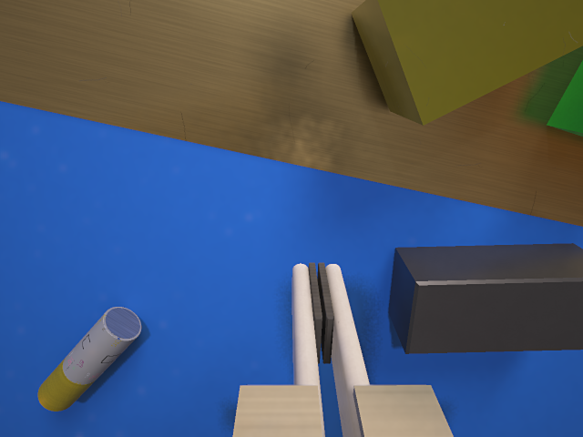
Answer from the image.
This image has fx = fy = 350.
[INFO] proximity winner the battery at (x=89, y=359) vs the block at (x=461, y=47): The block
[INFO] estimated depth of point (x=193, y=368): 21 cm
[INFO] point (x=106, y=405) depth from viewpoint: 22 cm
